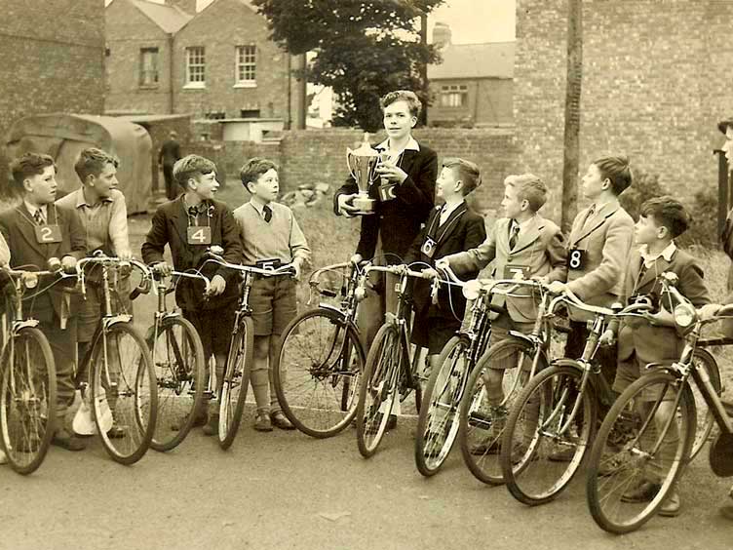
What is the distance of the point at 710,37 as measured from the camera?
18.3m

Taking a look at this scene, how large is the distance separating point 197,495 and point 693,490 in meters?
2.66

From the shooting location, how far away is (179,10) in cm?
4429

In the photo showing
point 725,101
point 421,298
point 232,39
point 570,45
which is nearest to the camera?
point 421,298

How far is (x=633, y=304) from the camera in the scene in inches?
193

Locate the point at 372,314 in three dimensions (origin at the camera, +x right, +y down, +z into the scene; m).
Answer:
(0.04, 0.26, 6.44)

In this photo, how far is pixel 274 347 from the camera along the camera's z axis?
639 cm

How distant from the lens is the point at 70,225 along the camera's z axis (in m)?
6.05

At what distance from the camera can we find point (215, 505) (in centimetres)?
495

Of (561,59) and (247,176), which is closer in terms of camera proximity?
(247,176)

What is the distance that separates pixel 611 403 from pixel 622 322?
1.48ft

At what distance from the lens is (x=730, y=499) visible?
5.19 meters

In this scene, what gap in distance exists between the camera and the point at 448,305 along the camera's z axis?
6.11 m

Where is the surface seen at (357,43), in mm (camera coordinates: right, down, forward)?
(-245, -6100, 26015)

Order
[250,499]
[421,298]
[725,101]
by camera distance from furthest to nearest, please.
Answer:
[725,101] → [421,298] → [250,499]

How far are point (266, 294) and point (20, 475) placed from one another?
1.82 metres

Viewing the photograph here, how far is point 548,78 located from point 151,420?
16.0 metres

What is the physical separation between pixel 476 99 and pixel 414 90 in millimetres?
19065

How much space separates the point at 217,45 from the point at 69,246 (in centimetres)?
3527

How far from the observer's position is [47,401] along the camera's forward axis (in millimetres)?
5453

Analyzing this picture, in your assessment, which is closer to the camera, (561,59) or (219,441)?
(219,441)

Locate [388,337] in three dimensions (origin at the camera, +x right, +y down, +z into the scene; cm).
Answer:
(13, 37, 575)

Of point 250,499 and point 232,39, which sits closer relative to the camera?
point 250,499
